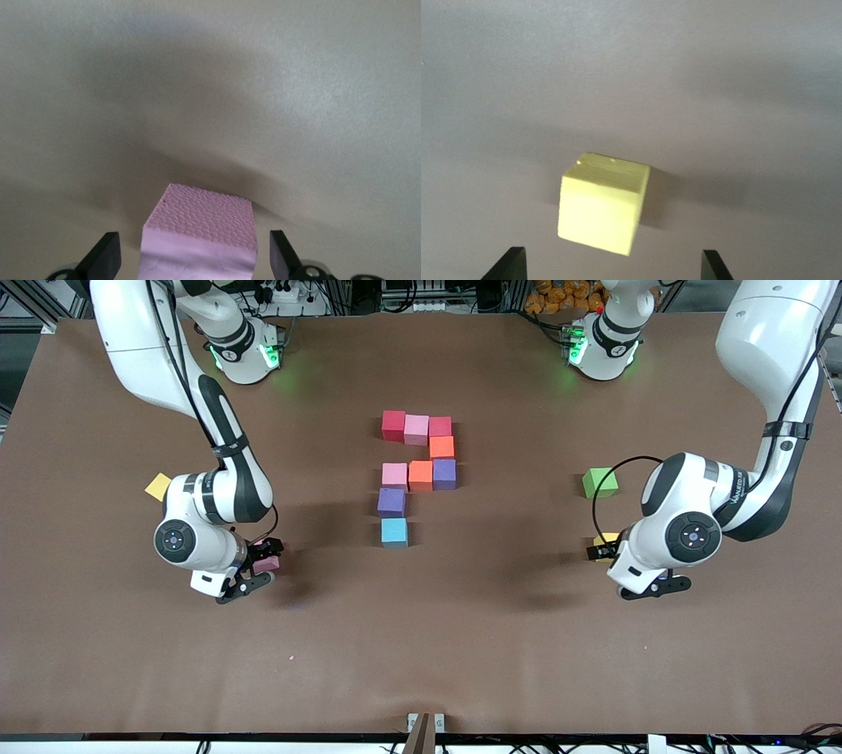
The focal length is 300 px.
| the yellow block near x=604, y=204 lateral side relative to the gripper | left |
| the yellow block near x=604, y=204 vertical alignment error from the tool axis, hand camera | 1.5 cm up |
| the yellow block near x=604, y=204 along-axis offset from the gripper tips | 7.3 cm |
